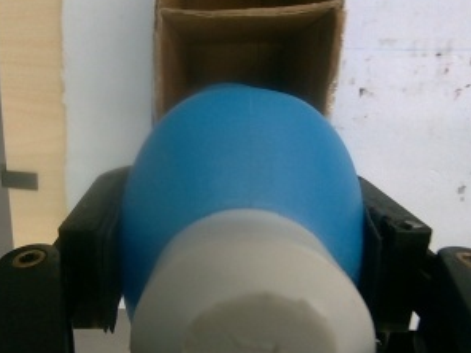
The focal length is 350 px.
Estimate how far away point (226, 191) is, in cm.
7.0
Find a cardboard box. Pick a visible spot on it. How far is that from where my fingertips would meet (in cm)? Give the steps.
Where the fingertips would meet: pixel (222, 190), depth: about 11.4 cm
Cardboard box: pixel (258, 51), depth: about 33.7 cm
Forward = object depth - fingertip depth = 33.7 - 11.4 = 22.3 cm
Right of the fingertips: about 5.4 cm
Down from the fingertips: about -12.0 cm
Total distance = sqrt(forward^2 + right^2 + down^2) = sqrt(22.3^2 + 5.4^2 + (-12.0)^2) = 25.9 cm
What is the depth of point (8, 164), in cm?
40.6
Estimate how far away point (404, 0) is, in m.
0.322
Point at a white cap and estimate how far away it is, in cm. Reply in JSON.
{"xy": [250, 294], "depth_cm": 5.0}
